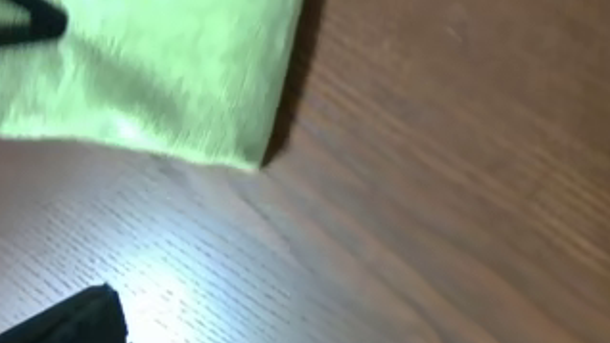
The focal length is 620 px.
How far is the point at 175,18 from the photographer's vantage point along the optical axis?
1.059ft

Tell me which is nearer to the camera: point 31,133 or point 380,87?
point 380,87

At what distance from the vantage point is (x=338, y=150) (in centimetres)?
31.5

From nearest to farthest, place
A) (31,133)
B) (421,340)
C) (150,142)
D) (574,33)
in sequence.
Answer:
(574,33) < (421,340) < (150,142) < (31,133)

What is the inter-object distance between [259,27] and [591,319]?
21.5 cm

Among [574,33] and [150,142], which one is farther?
[150,142]

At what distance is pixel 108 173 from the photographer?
34.7 centimetres

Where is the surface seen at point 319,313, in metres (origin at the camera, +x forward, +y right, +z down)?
(0.319, 0.009, 0.070)

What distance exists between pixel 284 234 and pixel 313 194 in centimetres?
2.5

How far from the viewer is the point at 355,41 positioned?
1.025 ft

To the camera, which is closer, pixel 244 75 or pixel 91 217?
pixel 244 75

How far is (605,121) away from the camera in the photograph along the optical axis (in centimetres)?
28.2

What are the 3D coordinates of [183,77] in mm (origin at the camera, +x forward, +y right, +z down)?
(322, -59, -48)

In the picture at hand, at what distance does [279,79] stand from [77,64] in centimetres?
10.3

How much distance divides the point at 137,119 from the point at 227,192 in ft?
0.188

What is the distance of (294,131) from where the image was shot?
32.1cm

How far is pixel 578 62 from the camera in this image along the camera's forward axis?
0.285m

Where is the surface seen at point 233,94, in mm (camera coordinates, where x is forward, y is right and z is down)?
(316, -34, -38)

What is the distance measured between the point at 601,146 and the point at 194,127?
7.87 inches

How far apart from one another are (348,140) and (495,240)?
88 mm

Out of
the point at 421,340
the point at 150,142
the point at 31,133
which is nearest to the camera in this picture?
the point at 421,340

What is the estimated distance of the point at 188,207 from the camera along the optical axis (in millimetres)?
336

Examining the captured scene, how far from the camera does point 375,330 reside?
31.2 centimetres
